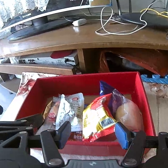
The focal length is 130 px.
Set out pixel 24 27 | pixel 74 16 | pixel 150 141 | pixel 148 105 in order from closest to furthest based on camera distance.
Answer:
1. pixel 150 141
2. pixel 148 105
3. pixel 74 16
4. pixel 24 27

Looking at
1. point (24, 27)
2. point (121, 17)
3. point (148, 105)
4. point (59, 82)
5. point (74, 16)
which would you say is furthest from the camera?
point (24, 27)

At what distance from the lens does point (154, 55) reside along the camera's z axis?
392 millimetres

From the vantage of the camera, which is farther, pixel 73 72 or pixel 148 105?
pixel 73 72

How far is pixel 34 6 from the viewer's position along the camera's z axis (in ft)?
1.791

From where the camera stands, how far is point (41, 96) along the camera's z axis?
0.358 meters

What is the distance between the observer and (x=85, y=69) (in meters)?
0.441

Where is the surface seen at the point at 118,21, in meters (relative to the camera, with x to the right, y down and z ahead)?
(0.130, -0.246, 0.437)

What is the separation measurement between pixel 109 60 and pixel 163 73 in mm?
198

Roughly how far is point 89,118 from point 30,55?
455 mm

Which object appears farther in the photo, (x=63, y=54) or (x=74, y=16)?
(x=74, y=16)

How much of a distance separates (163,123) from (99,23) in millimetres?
442

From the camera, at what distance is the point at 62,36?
1.416ft

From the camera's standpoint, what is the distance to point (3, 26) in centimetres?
70.5

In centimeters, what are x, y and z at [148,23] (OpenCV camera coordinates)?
(20.7, -20.8, 35.0)

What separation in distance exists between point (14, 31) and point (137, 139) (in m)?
1.174

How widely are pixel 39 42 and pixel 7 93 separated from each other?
0.728 metres

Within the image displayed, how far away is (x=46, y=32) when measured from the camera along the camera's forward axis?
1.844 feet

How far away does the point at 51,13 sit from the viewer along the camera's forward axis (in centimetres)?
54.3

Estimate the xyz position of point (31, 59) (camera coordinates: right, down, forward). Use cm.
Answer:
(-23.7, -11.3, 52.8)

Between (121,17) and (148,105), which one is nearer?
(148,105)

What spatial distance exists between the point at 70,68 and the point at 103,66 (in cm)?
11.7

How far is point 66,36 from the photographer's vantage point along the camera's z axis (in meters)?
0.427
